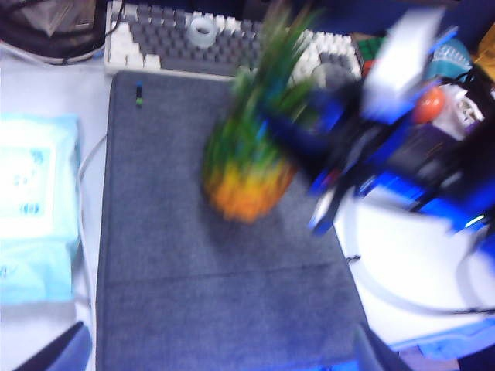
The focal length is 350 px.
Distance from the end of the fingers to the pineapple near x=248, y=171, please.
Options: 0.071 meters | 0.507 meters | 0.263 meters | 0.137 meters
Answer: 0.263 meters
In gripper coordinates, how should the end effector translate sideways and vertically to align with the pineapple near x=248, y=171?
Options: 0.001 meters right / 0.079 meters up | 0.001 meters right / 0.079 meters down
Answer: 0.001 meters right / 0.079 meters down
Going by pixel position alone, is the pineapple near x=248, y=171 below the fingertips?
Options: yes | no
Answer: no
